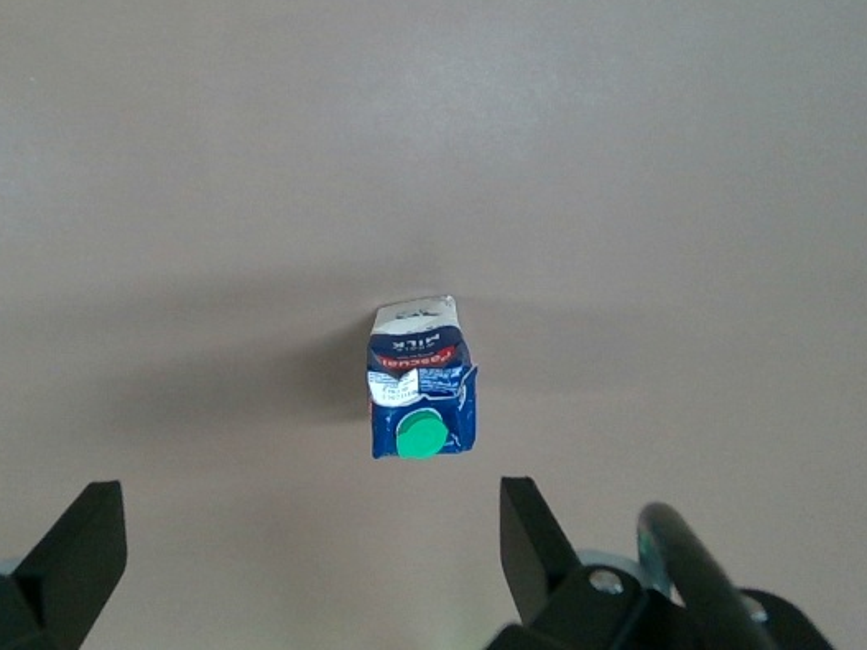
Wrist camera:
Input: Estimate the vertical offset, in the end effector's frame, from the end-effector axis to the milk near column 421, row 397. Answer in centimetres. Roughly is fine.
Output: 6 down
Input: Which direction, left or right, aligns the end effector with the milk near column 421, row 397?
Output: right
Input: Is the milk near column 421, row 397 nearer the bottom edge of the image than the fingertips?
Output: no
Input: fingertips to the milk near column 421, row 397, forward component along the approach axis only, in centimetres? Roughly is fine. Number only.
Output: 24
